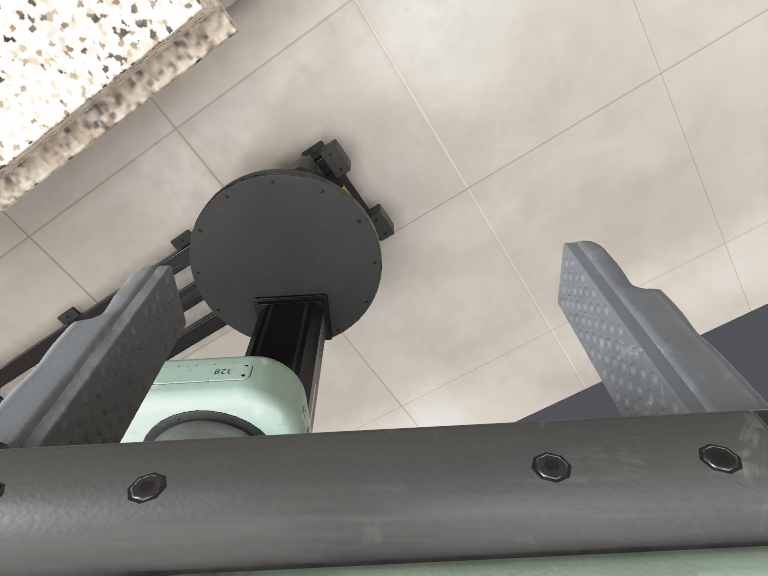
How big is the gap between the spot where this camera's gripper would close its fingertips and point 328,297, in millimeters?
1099

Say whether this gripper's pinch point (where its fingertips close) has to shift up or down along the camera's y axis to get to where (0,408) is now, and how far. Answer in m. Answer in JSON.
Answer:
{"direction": "down", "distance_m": 0.024}

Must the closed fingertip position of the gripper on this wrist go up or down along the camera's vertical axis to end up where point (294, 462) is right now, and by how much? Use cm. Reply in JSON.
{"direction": "down", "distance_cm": 2.4}

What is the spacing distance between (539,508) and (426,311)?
1.498 meters

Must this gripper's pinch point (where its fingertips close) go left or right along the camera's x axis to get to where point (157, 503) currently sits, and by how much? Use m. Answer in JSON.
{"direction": "left", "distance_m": 0.023}

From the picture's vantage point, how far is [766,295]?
1.551 meters

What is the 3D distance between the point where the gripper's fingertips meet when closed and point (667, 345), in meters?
0.081

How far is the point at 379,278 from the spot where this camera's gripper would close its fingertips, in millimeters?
1072

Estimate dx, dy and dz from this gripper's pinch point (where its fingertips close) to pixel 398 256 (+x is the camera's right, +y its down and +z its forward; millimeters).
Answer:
(43, -82, 1312)

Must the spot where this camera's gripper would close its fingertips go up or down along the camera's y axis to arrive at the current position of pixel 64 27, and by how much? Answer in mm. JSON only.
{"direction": "up", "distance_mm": 172}

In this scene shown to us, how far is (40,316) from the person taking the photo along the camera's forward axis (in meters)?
1.546

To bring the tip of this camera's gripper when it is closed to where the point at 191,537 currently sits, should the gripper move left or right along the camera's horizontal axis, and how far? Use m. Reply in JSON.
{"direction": "left", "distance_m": 0.017}

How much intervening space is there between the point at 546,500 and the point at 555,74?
4.439 feet

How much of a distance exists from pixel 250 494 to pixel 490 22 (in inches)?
51.73

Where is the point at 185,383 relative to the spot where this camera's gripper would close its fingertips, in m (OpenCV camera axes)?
(-0.224, 0.111, 0.482)

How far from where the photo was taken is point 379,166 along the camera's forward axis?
135.9 centimetres

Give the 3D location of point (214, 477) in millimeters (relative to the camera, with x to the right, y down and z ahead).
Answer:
(-21, 24, 71)

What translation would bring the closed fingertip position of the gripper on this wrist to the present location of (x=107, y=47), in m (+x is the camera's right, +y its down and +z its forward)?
(-0.183, -0.162, 0.216)

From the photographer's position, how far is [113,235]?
1.434 meters

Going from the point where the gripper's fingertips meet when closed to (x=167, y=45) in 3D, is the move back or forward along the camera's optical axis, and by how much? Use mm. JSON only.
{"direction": "forward", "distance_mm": 249}
